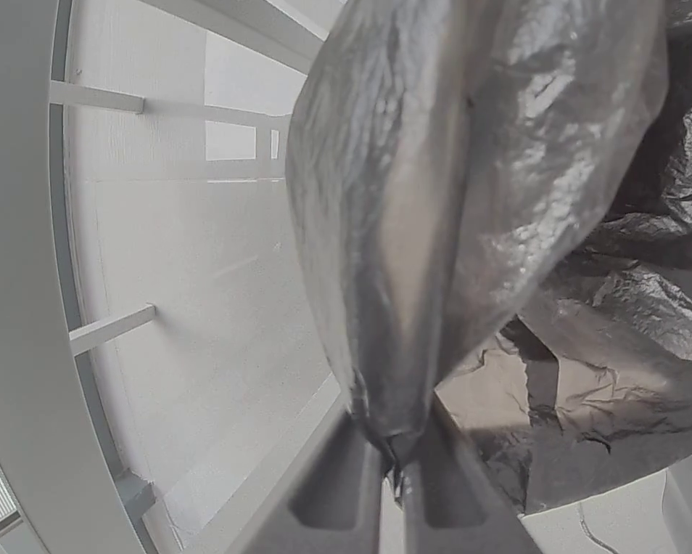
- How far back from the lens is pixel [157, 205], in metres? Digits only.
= 0.551
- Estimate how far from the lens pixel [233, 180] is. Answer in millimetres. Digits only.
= 492
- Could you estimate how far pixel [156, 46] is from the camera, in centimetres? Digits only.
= 48.0
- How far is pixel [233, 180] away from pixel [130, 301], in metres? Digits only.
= 0.319
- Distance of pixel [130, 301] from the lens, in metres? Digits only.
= 0.629
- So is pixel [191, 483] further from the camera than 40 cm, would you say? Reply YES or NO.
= YES.
